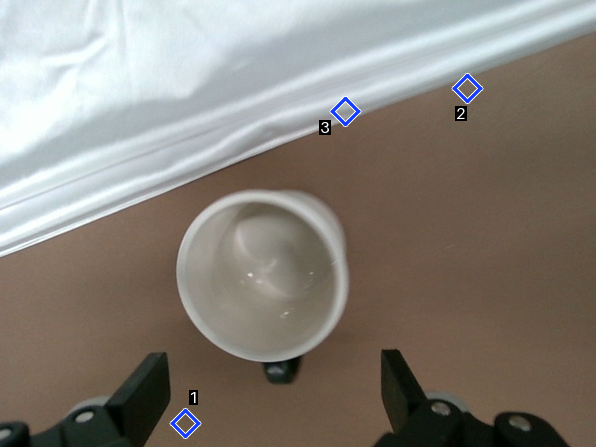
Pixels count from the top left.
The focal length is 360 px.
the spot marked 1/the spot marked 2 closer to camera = spot marked 2
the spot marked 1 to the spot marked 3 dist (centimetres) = 29.3
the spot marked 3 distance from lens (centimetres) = 24.9
